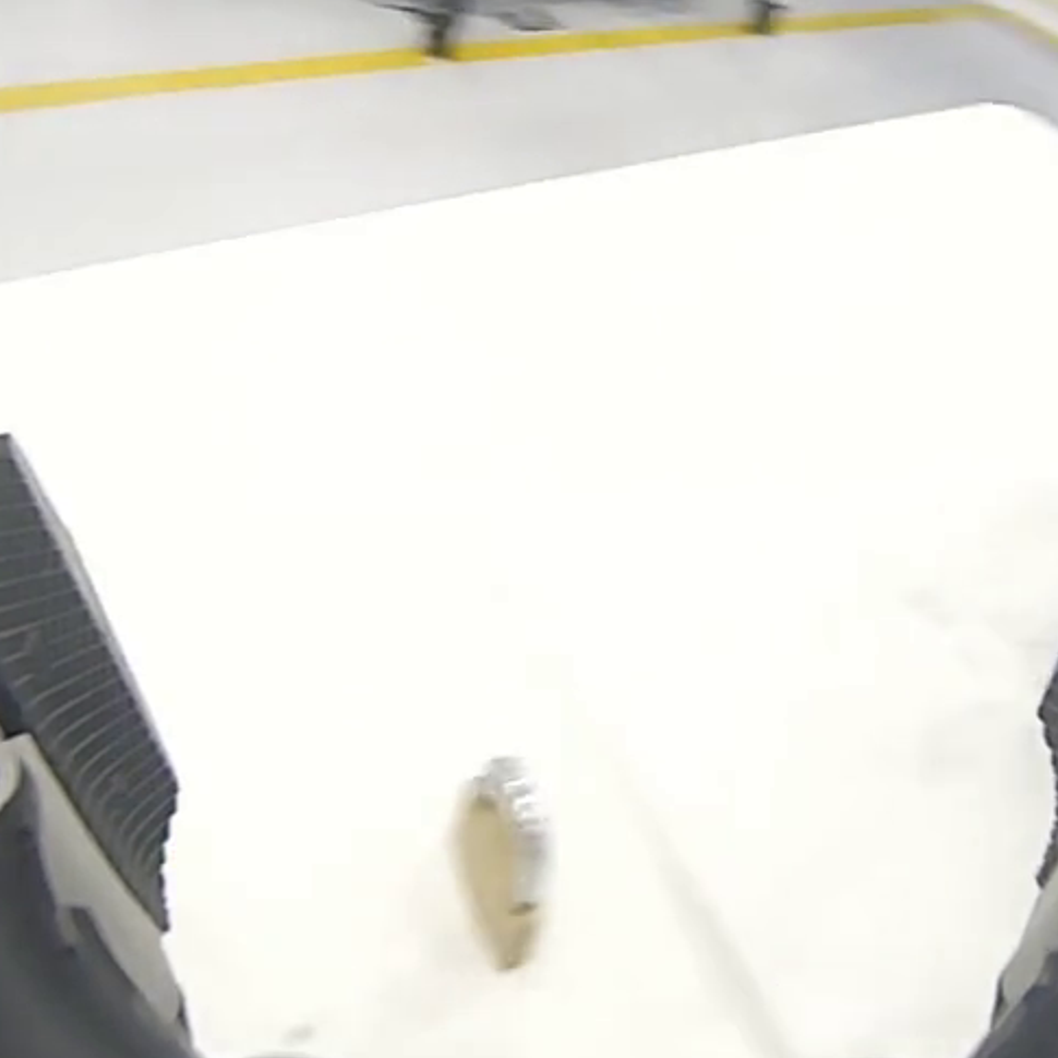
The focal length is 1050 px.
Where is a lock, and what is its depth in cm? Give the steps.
Pixel: (505, 860)
Endpoints: (481, 772), (528, 960)
Apparent span = sqrt((528 - 481)**2 + (960 - 772)**2) = 194 px
Actual span ~ 5.4 cm
Depth = focal length * actual span / apparent span = 1050 * 5.4 / 194 = 29.2 cm
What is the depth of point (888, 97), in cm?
255.0
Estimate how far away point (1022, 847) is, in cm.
35.3
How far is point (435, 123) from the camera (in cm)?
205.2
